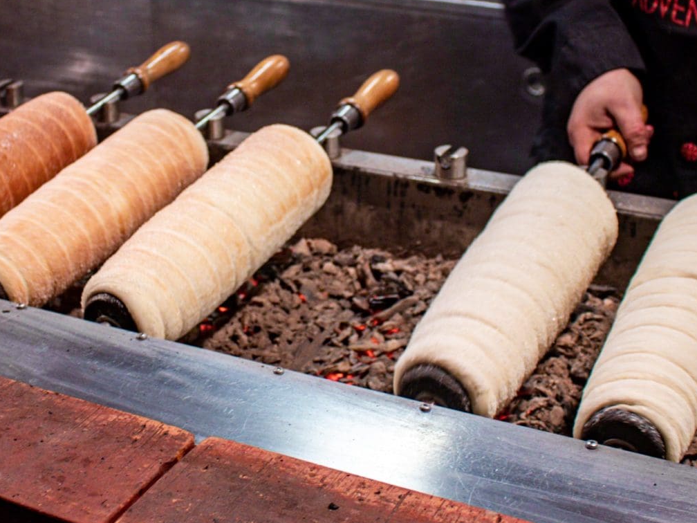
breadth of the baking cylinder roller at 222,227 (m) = 0.09
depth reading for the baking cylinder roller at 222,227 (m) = 1.26
